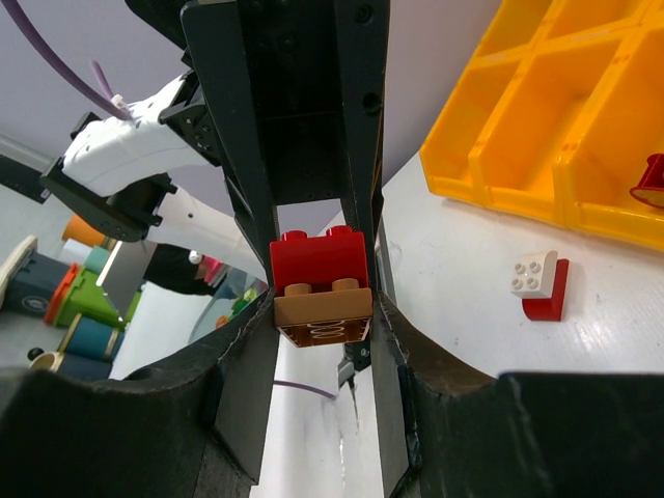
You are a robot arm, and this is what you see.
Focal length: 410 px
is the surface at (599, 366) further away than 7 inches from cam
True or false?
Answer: True
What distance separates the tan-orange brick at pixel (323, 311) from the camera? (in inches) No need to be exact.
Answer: 5
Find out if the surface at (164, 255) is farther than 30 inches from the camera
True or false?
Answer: True
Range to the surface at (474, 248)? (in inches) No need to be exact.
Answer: 20
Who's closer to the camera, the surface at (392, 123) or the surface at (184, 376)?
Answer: surface at (184, 376)
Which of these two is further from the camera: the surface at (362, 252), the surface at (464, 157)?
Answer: surface at (464, 157)
